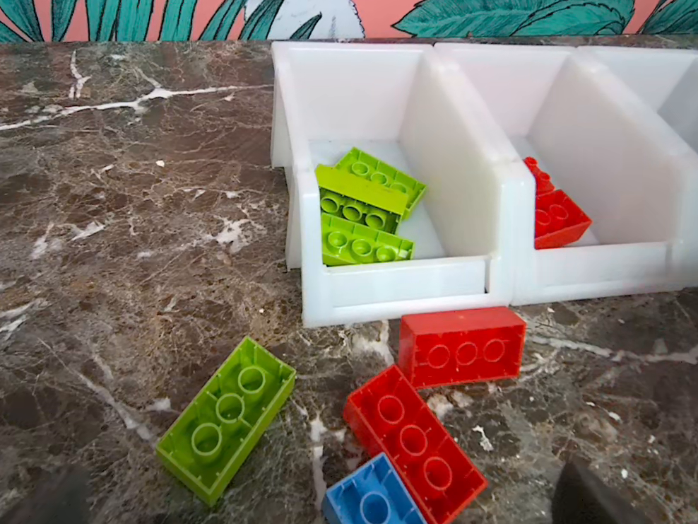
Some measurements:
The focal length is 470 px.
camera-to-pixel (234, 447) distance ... 0.225 m.
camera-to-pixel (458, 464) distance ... 0.232 m.
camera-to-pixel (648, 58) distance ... 0.396 m.
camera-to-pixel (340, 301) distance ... 0.253 m.
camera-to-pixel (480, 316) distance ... 0.269 m.
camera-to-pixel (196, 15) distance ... 0.466 m.
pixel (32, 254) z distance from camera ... 0.278 m.
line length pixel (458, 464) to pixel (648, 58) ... 0.351 m.
